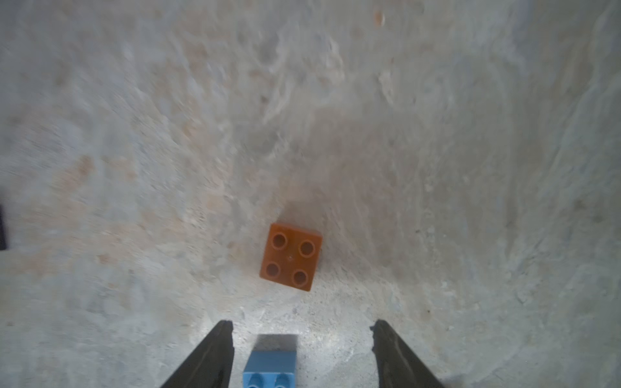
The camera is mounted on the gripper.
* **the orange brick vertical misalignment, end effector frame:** 0.3 cm up
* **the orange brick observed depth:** 13.0 cm
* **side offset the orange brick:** 0.7 cm to the left
